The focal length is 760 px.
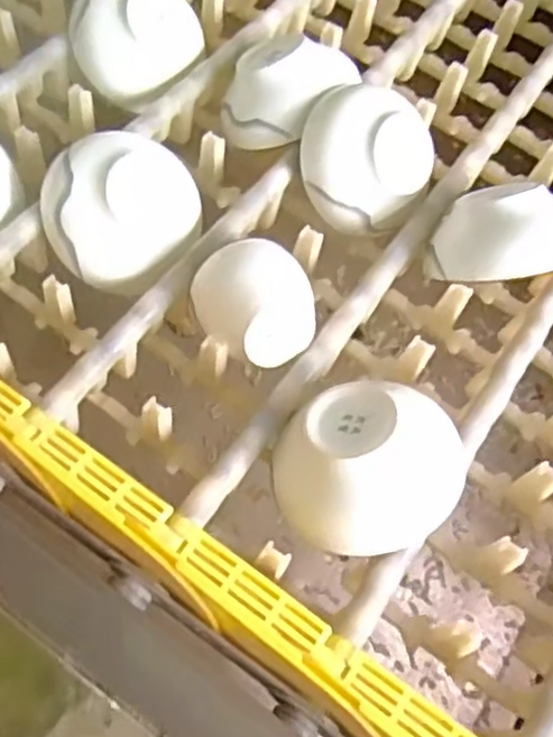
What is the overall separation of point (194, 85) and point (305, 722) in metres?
0.439

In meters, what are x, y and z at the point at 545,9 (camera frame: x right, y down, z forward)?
(0.260, -0.347, 0.730)

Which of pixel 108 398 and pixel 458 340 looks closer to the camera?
pixel 108 398

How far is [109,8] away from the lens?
546 millimetres

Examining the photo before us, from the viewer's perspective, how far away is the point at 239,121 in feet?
1.808

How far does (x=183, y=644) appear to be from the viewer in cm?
37.7

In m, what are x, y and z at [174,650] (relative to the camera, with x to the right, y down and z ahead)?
(-0.050, 0.138, 0.376)

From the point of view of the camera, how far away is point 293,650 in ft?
1.254

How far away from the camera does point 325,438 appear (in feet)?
1.360

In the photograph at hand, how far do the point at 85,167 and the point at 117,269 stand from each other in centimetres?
6.8

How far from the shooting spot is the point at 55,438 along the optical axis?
0.418 m

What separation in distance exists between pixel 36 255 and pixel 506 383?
0.326 metres

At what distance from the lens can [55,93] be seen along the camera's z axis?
0.600 meters

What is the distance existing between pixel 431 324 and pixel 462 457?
0.130m

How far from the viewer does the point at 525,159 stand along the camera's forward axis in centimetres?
63.3

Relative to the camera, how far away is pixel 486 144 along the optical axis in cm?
57.6

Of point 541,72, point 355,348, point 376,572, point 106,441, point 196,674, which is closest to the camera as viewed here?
point 196,674

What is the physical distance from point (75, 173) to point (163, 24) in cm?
17.7

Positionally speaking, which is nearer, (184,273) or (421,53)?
(184,273)

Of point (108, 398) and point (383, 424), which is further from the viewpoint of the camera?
point (108, 398)

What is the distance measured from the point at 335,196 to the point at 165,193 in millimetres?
118

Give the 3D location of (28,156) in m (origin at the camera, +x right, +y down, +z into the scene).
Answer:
(-0.175, -0.150, 0.529)

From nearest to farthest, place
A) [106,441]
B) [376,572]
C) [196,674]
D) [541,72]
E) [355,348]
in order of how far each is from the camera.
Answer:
[196,674] → [376,572] → [106,441] → [355,348] → [541,72]
